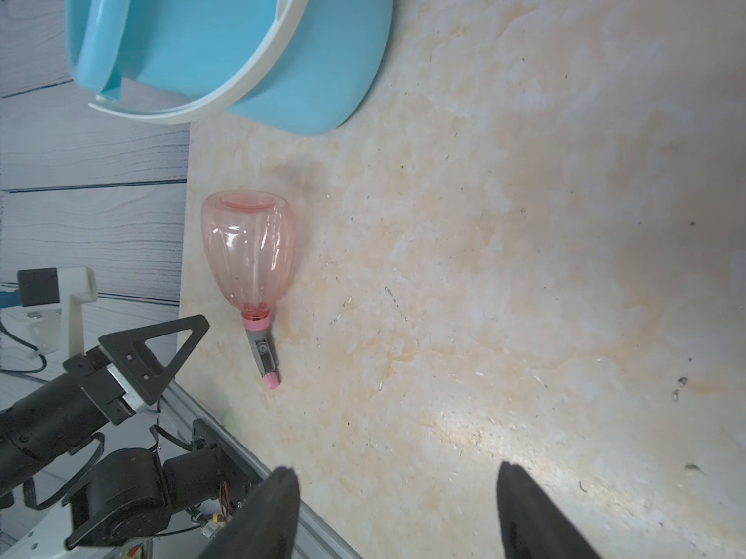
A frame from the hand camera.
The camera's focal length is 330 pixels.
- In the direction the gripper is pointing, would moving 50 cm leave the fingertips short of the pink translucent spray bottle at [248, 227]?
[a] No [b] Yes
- [a]
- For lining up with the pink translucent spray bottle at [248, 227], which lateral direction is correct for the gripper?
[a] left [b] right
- [a]
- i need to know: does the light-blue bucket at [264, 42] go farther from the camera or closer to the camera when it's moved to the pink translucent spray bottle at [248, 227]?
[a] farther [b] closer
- [a]
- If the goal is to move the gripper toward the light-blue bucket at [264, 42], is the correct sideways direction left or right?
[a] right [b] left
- [b]
